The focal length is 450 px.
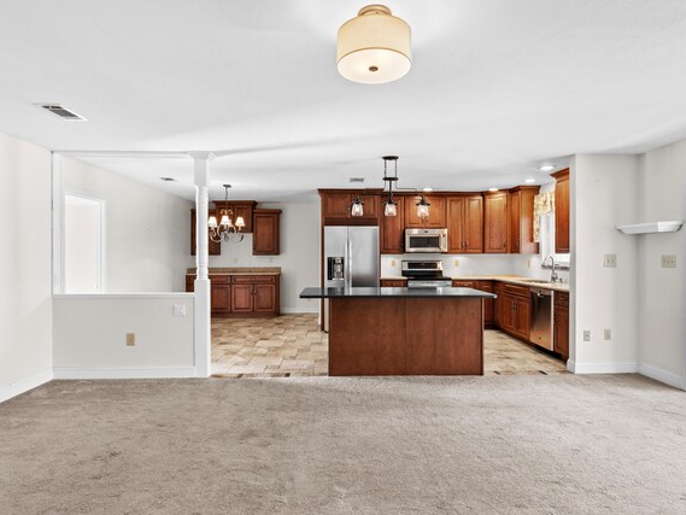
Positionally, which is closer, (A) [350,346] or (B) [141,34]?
(B) [141,34]

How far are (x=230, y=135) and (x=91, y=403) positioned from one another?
8.70 ft

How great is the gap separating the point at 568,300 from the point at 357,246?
3128 mm

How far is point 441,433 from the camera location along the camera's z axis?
3222 mm

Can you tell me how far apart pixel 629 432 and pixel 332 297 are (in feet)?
8.81

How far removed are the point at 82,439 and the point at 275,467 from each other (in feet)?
4.87

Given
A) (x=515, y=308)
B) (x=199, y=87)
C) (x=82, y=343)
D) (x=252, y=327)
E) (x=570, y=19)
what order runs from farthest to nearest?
(x=252, y=327) > (x=515, y=308) > (x=82, y=343) > (x=199, y=87) > (x=570, y=19)

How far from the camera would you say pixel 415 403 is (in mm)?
3876

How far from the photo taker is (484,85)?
2827 mm

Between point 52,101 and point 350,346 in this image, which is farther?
point 350,346

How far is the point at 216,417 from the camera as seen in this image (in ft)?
11.7

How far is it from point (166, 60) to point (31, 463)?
2579 millimetres

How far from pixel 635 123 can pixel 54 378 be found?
598cm

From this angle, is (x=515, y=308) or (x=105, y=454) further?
(x=515, y=308)

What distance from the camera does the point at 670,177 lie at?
4414 millimetres

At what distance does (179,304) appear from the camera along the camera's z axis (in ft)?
15.6

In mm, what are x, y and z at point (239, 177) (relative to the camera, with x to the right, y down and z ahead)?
(-1461, -1120, 6314)

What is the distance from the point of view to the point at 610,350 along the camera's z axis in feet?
16.1

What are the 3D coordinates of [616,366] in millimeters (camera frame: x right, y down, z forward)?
(2989, 1186, 4895)

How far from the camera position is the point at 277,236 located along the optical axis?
910 centimetres

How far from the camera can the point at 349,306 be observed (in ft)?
15.5

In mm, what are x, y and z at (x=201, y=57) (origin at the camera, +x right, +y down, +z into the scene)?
(-771, -1093, 2450)

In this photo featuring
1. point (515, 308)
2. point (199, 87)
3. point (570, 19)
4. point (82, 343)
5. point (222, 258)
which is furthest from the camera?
point (222, 258)
